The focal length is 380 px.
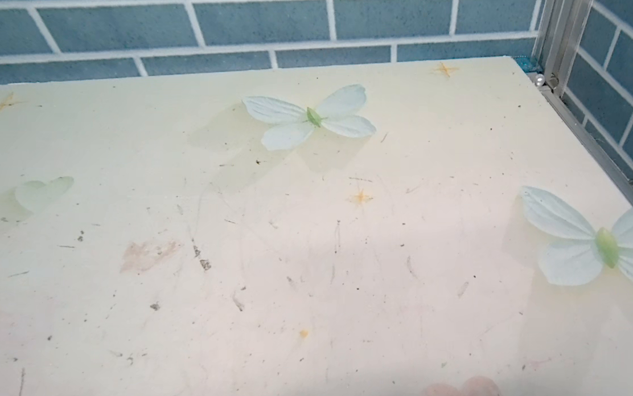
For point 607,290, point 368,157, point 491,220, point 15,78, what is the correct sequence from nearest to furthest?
point 607,290
point 491,220
point 368,157
point 15,78

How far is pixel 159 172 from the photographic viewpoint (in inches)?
12.31

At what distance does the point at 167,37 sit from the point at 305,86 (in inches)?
5.66

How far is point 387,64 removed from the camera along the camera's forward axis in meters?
0.412

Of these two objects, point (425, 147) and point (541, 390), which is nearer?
point (541, 390)

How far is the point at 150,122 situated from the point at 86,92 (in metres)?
0.082

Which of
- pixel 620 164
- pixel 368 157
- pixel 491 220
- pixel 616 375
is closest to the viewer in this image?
pixel 616 375

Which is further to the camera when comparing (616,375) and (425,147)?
(425,147)

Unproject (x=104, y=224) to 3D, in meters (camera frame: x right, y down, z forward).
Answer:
(-0.127, 0.019, 0.278)

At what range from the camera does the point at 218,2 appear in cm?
42.0

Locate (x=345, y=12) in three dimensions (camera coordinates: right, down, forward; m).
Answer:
(0.035, -0.168, 0.421)

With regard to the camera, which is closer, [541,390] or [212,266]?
[541,390]

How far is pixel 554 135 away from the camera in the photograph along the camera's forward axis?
29.6 cm

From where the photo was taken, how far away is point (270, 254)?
0.240 metres

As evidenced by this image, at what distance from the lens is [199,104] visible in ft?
1.248

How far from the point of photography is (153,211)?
282 millimetres

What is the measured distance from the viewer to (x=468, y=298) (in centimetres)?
19.5

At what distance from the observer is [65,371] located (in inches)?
7.99

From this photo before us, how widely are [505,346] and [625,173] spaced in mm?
266

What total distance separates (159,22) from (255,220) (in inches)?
9.96

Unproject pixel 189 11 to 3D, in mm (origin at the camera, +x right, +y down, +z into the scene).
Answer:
(-107, -154, 425)

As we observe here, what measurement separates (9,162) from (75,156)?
40mm

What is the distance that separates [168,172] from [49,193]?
0.072 meters
